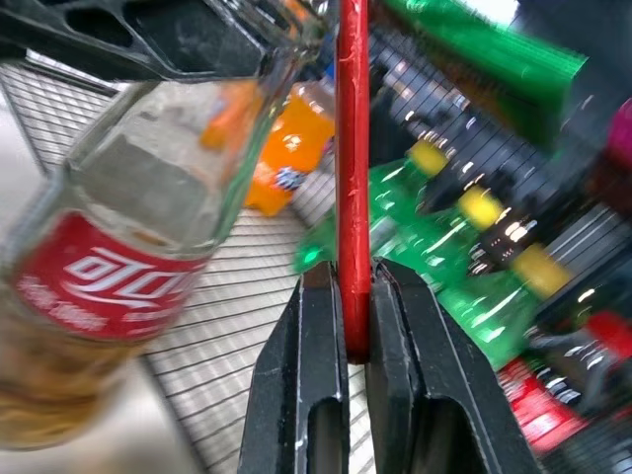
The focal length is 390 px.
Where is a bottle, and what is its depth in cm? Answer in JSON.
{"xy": [106, 257], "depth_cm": 10.0}
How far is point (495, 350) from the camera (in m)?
0.238
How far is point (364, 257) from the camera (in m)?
0.085
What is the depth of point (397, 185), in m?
0.318
